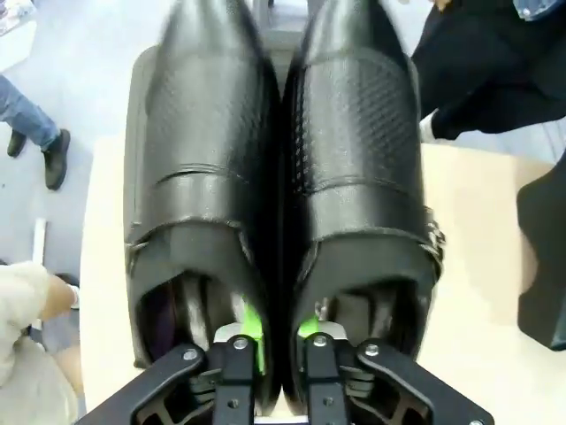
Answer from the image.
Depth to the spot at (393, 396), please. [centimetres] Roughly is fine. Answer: 9 centimetres
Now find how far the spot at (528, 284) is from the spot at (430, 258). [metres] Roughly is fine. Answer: 0.30 metres
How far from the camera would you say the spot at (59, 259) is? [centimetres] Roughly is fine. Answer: 112 centimetres
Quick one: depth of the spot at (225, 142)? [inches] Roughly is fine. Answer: 5 inches
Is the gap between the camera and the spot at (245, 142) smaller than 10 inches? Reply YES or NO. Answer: YES
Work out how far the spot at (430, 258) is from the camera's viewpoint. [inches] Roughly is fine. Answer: 4 inches
